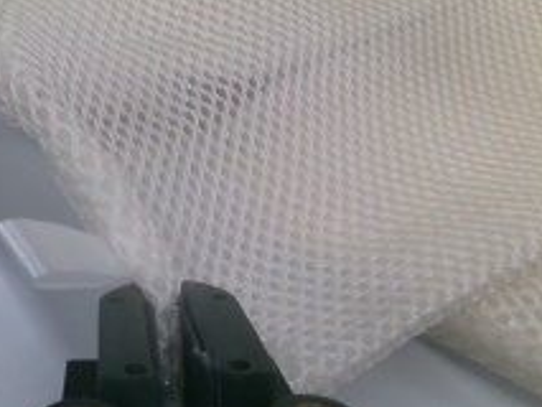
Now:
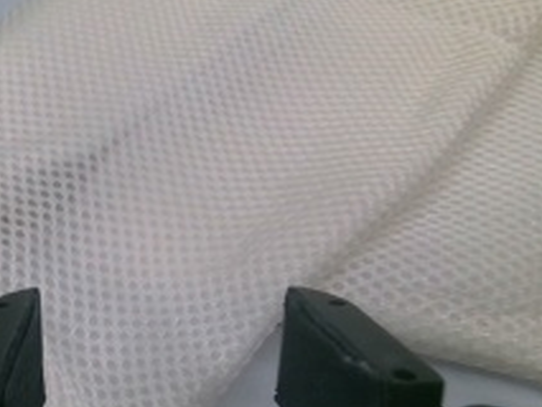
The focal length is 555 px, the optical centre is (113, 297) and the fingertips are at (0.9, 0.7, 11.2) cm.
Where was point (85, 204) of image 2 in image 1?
[230, 131]
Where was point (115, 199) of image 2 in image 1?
[265, 137]
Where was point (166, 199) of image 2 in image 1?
[321, 156]
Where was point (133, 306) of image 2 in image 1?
[274, 253]
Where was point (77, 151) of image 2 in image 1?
[236, 69]
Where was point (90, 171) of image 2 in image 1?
[245, 97]
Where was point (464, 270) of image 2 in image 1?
out of view
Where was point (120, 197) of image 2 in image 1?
[272, 136]
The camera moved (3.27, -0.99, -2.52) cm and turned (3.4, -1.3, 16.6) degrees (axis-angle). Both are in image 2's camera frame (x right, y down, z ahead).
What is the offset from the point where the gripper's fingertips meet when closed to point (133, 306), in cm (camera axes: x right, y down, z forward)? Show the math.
In image 1: (274, 253)
Lens distortion: small
With the camera's turn undone = (274, 253) rotated by (-3.4, 1.3, -16.6) degrees = (272, 239)
Parallax in x = 272 − 133 = 139 px
Pixels from centre = 272 − 113 = 159 px
Depth = (focal length × move right − pixels from centre × move ahead) ÷ parallax = (555 × 3.27 − 159 × (-2.52)) ÷ 139 = (1814.85 − (-400.68)) ÷ 139 = 2215.53 ÷ 139 = 15.9 cm
Right of the camera = (x − centre x) × depth ÷ focal length = (133 − 113) × 15.9 ÷ 555 = 0.6 cm
Down from the camera = (y − centre y) × depth ÷ focal length = (306 − 297) × 15.9 ÷ 555 = 0.3 cm
Offset = (right, down, depth) − fingertips = (0.6, 0.3, 15.9) − (0.9, 0.7, 11.2) = (-0.3, -0.4, 4.7) cm
Would the fingertips close on that exact spot? no
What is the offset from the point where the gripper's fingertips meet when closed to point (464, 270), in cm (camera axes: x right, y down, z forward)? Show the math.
In image 1: out of view, so can't triangulate
Depth by eye ≈ 15.3 cm
Right of the camera = (x − centre x) × depth ÷ focal length = (464 − 113) × 15.3 ÷ 555 = 9.7 cm
Down from the camera = (y − centre y) × depth ÷ focal length = (270 − 297) × 15.3 ÷ 555 = -0.7 cm
Offset = (right, down, depth) − fingertips = (9.7, -0.7, 15.3) − (0.9, 0.7, 11.2) = (8.8, -1.4, 4.1) cm
Would the fingertips close on that exact spot? no
